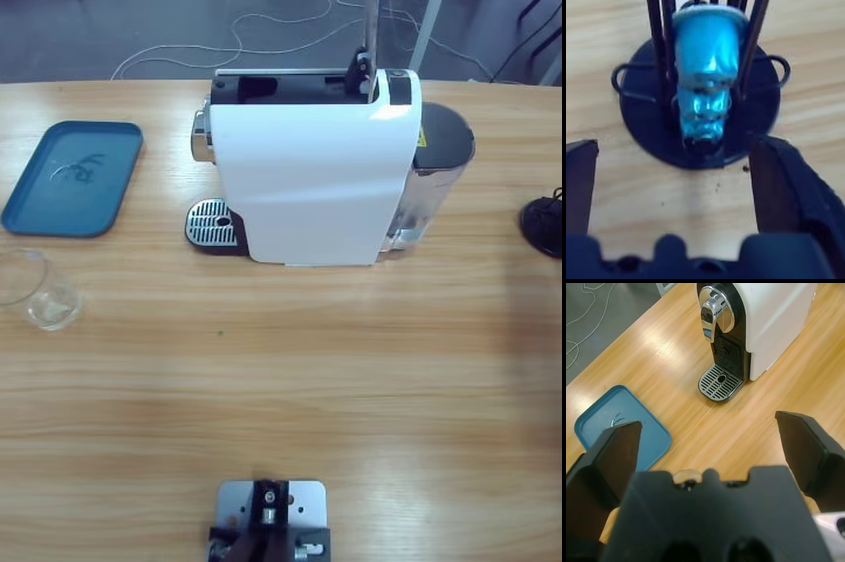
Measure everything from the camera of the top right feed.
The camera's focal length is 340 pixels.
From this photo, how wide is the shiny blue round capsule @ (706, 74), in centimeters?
roughly 2.5 centimeters
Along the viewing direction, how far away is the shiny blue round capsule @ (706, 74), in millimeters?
roughly 134 millimeters
